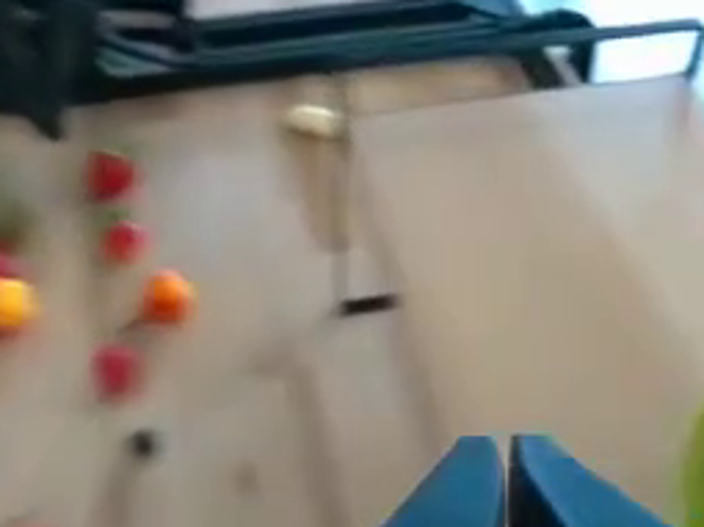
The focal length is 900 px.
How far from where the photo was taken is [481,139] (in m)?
0.453

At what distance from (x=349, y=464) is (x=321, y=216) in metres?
0.201

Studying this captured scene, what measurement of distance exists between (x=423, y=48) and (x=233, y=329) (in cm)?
31.9

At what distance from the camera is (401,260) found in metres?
0.395

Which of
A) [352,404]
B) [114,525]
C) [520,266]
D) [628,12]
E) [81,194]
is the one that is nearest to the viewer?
[520,266]

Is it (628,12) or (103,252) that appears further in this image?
(628,12)

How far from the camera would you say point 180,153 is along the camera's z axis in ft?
2.235

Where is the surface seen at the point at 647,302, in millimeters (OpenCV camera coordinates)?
(127, 17, 375)

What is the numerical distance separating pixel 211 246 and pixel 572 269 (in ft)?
0.958

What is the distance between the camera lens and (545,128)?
0.461 metres

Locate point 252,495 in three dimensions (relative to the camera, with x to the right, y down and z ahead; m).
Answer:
(-0.052, 0.124, 0.476)

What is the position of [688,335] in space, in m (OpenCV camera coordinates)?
(0.140, 0.030, 0.361)

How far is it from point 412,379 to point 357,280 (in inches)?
3.44

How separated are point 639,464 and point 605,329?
66 mm

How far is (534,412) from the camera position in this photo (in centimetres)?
33.6

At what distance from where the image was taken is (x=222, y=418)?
1.680ft

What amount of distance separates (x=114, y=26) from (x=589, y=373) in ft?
1.201

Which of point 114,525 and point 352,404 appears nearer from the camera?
point 114,525

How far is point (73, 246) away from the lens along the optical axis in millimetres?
614

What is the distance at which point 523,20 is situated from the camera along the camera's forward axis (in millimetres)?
766

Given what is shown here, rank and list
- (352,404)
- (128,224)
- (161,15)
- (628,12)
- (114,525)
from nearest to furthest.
(114,525)
(352,404)
(161,15)
(128,224)
(628,12)

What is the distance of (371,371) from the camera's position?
53.3 centimetres

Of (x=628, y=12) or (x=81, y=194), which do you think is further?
(x=628, y=12)
